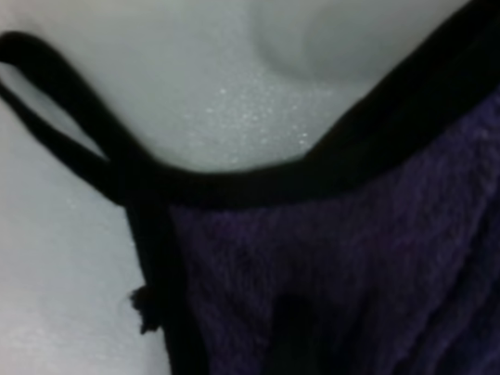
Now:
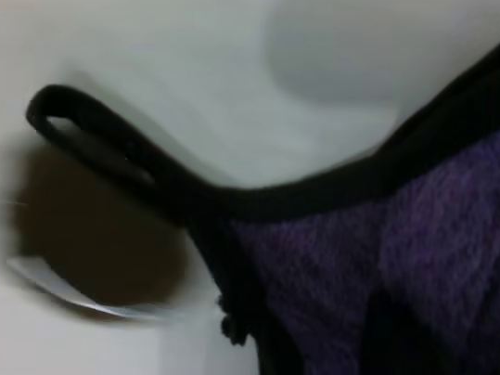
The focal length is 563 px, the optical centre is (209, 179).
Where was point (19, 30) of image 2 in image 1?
out of view
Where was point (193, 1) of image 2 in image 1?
out of view
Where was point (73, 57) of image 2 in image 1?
out of view
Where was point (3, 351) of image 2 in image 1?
out of view
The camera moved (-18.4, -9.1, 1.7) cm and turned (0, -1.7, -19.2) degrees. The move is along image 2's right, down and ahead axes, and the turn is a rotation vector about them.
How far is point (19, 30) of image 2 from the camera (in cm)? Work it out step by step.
In image 1: out of view, so can't triangulate
Estimated depth ≈ 13.6 cm
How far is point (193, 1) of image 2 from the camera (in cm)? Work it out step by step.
In image 1: out of view, so can't triangulate
Estimated depth ≈ 12.8 cm
